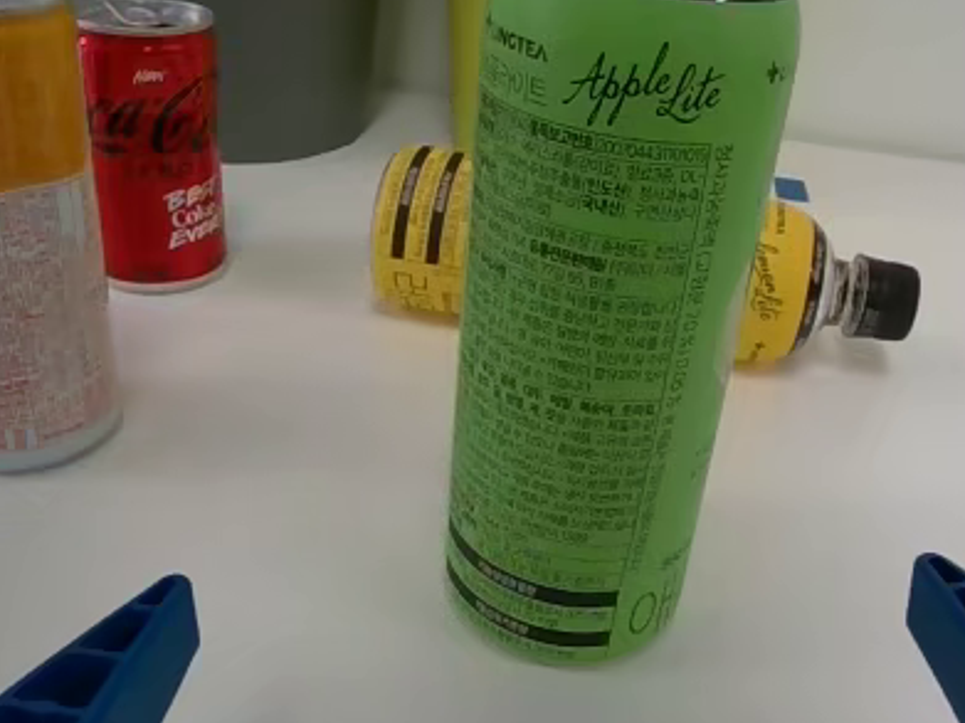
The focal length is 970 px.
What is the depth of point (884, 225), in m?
0.538
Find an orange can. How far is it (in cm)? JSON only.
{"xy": [38, 302], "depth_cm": 25.8}
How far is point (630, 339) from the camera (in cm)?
19.1
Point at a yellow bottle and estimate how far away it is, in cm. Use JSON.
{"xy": [420, 220], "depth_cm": 35.7}
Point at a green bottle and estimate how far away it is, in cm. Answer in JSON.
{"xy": [637, 67], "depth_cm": 16.6}
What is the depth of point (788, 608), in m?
0.267
